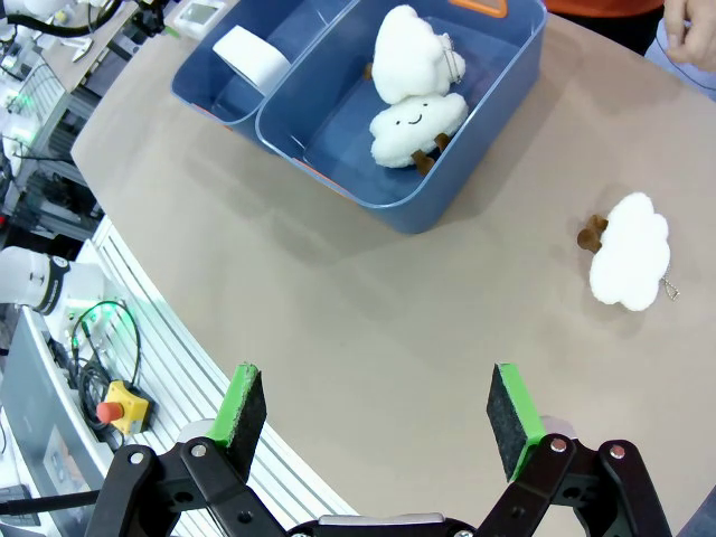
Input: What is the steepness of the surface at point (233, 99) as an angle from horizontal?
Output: 3 degrees
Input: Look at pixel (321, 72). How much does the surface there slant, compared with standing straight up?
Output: 3 degrees
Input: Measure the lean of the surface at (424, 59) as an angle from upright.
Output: 33 degrees
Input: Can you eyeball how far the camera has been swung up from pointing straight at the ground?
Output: 25 degrees
